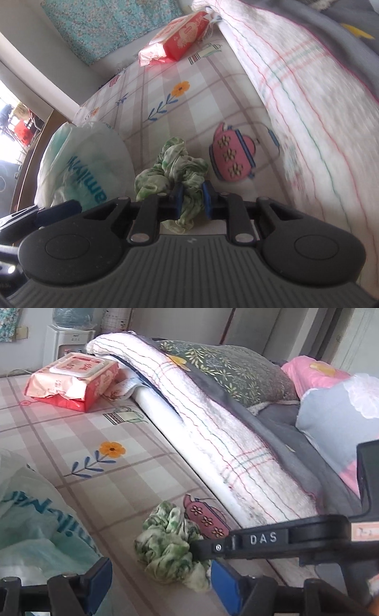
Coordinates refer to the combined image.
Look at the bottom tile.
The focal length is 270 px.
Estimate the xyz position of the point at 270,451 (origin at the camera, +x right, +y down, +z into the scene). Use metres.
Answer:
(0.117, -0.018, 0.380)

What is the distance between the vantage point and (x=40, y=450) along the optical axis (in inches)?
12.13

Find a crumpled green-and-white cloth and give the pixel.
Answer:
(168, 542)

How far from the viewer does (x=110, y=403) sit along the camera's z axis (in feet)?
1.494

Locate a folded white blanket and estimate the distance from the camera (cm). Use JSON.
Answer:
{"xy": [216, 427], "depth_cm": 38.2}

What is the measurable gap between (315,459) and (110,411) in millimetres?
375

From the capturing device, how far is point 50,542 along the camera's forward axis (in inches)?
5.41

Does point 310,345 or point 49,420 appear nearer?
point 49,420

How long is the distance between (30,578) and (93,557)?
0.178 ft

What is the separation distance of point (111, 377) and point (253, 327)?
2.428 m

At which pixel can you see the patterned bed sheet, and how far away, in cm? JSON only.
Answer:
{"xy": [72, 441], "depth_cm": 34.2}

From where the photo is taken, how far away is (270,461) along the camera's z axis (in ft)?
1.176

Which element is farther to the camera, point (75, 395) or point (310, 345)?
point (310, 345)

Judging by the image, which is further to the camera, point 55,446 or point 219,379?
point 219,379

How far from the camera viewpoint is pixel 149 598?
205mm

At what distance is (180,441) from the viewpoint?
1.319 ft

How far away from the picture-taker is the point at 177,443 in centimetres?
40.4

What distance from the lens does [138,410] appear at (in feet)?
1.517

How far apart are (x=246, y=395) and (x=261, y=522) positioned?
31.0 centimetres

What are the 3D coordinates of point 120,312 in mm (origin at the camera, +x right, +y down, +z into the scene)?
(-422, -1011, 1566)
